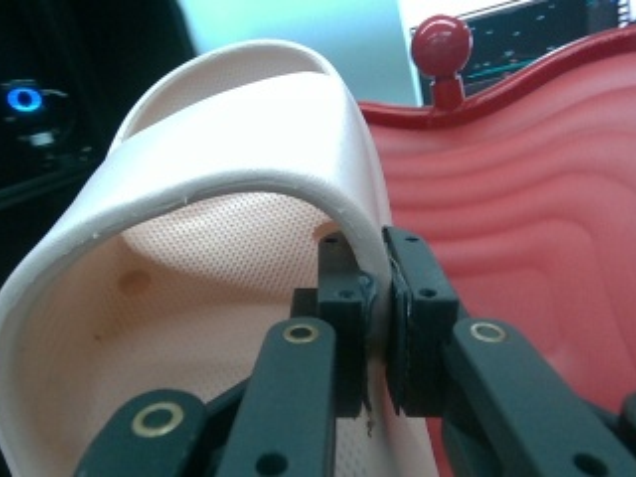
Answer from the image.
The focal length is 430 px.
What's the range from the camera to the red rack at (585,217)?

17.4 cm

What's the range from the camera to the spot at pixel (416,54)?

21.1 cm

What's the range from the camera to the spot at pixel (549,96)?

20.6 cm

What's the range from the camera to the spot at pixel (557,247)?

17.3 cm

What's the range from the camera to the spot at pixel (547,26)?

114.3 cm

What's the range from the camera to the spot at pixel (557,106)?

20.3 cm

